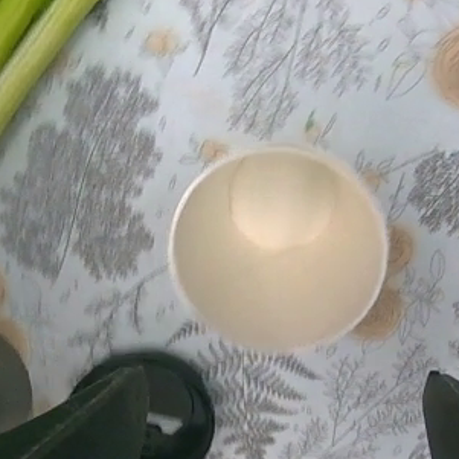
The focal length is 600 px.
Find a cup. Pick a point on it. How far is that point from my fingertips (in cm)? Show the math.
Where the fingertips would meet: pixel (284, 384), depth: about 14.9 cm
Cup: pixel (279, 229), depth: about 34.8 cm
Ahead = object depth - fingertip depth = 34.8 - 14.9 = 19.9 cm
Right of the fingertips: about -0.5 cm
Down from the fingertips: about -6.6 cm
Straight-line distance = sqrt(ahead^2 + right^2 + down^2) = sqrt(19.9^2 + (-0.5)^2 + (-6.6)^2) = 21.0 cm
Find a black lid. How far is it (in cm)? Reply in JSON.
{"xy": [182, 404], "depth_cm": 38.3}
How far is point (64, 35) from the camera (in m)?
0.29
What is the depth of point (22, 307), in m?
0.37
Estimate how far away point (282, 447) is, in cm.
41.0
